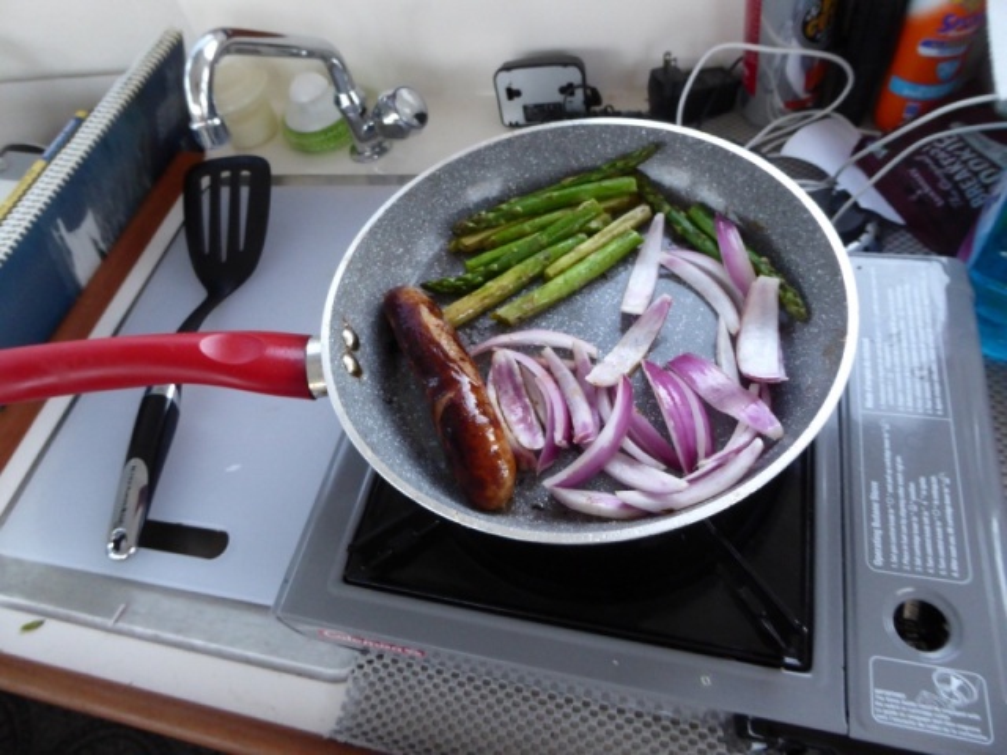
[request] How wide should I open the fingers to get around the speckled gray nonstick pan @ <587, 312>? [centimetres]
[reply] around 28.6 centimetres
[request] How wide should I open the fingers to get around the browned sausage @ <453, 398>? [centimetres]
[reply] around 2.8 centimetres
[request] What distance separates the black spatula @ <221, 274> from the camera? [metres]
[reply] around 0.676 metres
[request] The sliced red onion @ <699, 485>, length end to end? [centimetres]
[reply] around 6.7 centimetres
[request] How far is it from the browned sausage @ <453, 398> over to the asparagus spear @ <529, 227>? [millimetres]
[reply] around 151 millimetres
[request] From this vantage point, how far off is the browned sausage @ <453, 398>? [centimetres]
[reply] around 51.4 centimetres
